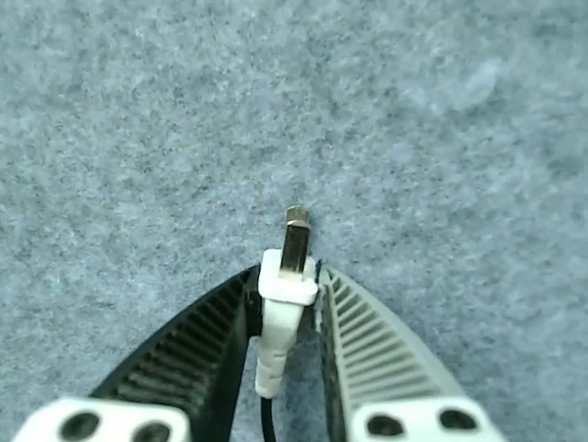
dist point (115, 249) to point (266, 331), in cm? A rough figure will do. 5
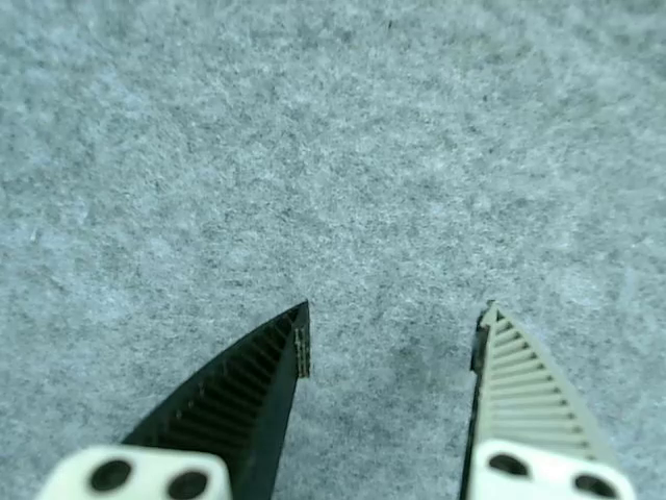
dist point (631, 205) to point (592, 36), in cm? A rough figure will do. 5
